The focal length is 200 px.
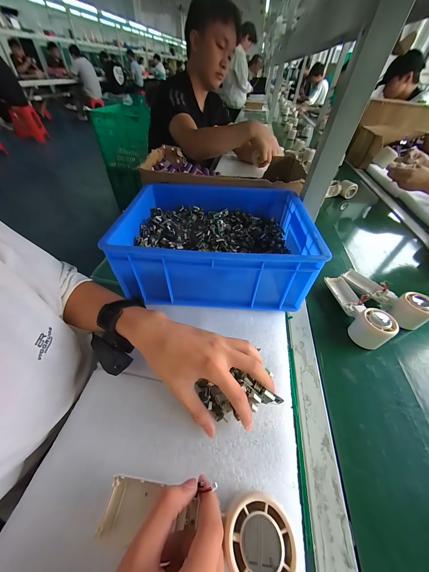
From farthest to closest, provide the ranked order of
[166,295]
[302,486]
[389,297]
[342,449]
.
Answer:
[389,297] > [166,295] > [342,449] > [302,486]

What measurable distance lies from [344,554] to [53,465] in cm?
31.4

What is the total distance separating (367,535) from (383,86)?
2.268 metres

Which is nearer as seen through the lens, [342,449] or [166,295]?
[342,449]

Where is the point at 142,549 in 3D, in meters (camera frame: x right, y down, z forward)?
(-0.050, 0.184, 0.140)

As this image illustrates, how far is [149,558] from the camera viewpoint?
138 mm

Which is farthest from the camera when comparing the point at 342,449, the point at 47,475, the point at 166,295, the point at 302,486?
the point at 166,295

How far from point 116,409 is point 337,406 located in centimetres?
31.0

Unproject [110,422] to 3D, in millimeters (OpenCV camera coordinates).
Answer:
(-129, 168, 247)

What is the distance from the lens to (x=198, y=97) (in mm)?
1044

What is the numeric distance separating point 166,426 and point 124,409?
6.0 cm

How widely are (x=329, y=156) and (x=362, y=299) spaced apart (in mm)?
284

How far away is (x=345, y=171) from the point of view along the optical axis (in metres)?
1.141

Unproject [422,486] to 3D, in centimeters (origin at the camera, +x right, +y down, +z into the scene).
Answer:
(25.4, 24.4, 24.5)

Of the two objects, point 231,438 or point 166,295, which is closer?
point 231,438

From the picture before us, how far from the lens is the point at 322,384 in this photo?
31.6 cm

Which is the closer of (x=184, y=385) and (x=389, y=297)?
(x=184, y=385)

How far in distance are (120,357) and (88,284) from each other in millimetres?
133

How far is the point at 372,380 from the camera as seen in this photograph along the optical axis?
0.326m

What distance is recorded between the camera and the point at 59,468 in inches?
8.43

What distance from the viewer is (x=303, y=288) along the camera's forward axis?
333 millimetres

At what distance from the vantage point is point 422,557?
0.208m

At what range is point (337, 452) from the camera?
260 mm
